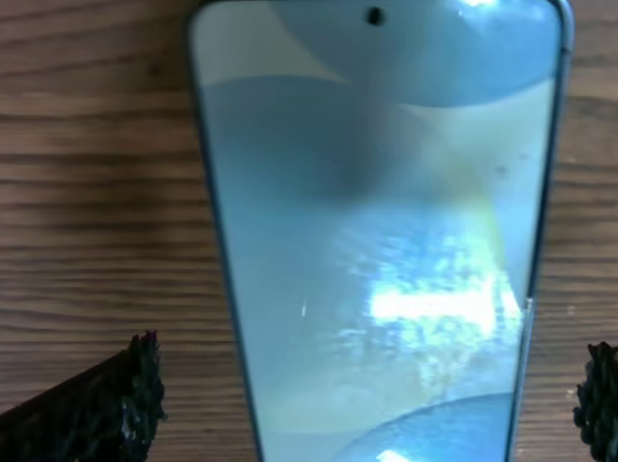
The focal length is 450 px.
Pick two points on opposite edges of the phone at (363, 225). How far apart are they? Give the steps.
True size ≈ 7.5 cm
Endpoints: (218, 231), (541, 219)
Size in the image = √((541 - 218)² + (231 - 219)²) = 323 px
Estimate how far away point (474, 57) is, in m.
0.088
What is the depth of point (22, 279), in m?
0.118
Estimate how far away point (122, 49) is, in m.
0.096
